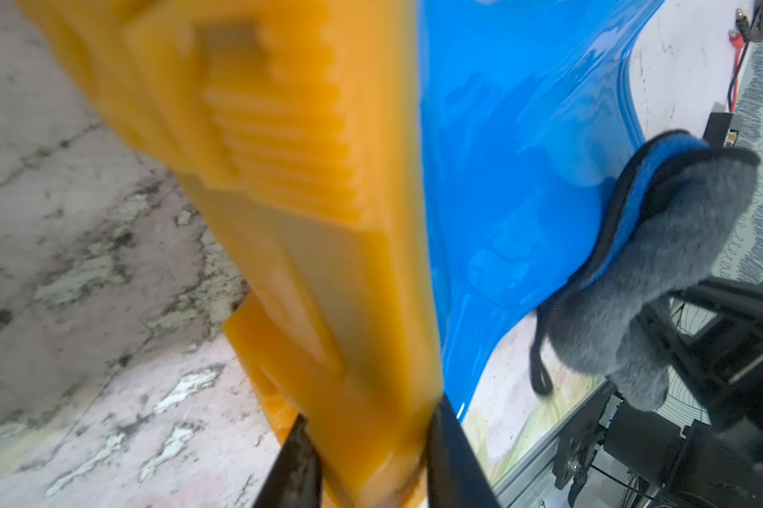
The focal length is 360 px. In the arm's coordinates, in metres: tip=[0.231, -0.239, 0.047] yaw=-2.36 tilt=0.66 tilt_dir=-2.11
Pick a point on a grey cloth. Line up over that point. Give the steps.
Grey cloth: at (668, 255)
Going straight down, the gripper lands at: (373, 415)
Offset right in the picture ≈ 0.183 m
Offset up in the picture ≈ -0.001 m
Picture right, in the arm's axes = (cos(yaw), sin(yaw)) = (cos(-2.36), sin(-2.36)) = (-0.710, -0.704)
Picture up, in the arm's axes = (-sin(yaw), cos(yaw)) = (0.704, -0.710)
Move = offset right × picture right + offset up × picture up = 0.183 × (-0.710, -0.704) + (-0.001) × (0.704, -0.710) = (-0.131, -0.128) m
New position = tip + move = (0.231, -0.239) + (-0.131, -0.128) = (0.100, -0.367) m
Distance to move = √((-0.131)² + (-0.128)²) = 0.183 m
Lined up before moving (within 0.02 m)? 0.183 ≥ 0.02, so no
